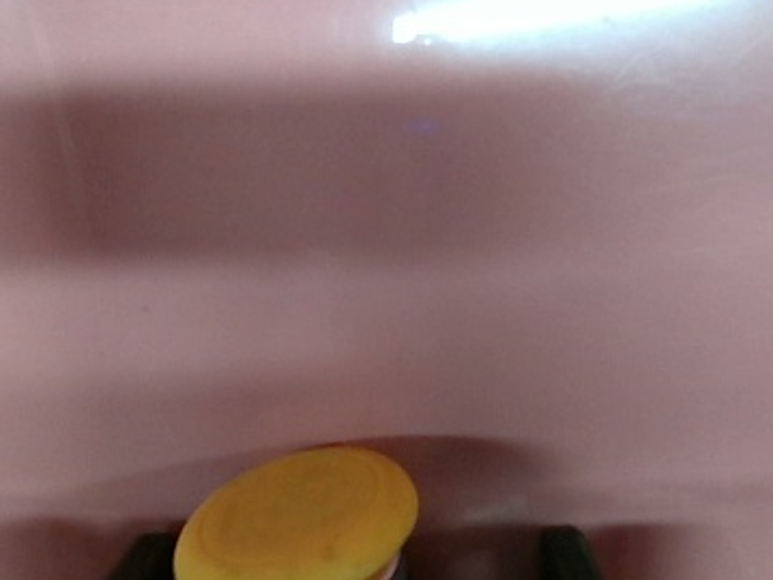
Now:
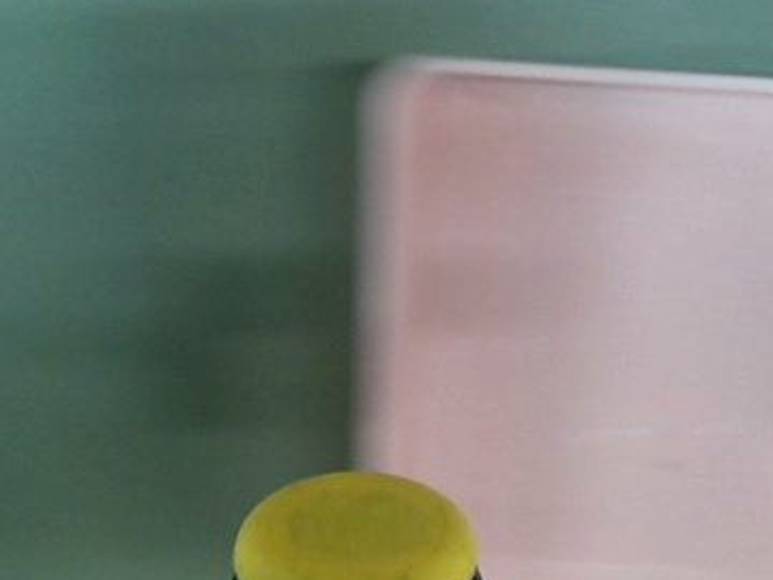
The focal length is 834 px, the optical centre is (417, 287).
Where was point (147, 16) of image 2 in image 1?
out of view
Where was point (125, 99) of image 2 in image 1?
out of view
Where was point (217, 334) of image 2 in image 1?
out of view
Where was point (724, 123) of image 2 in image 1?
out of view
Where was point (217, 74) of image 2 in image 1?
out of view
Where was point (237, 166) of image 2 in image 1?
out of view
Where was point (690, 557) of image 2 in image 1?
out of view
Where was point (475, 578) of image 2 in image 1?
on the gripper
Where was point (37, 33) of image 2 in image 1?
out of view
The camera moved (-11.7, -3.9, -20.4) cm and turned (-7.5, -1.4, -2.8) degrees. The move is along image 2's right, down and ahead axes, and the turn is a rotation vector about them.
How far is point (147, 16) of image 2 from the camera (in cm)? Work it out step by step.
In image 1: out of view, so can't triangulate
Depth ≈ 32.1 cm
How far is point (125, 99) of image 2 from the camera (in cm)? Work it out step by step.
In image 1: out of view, so can't triangulate
Depth ≈ 33.3 cm
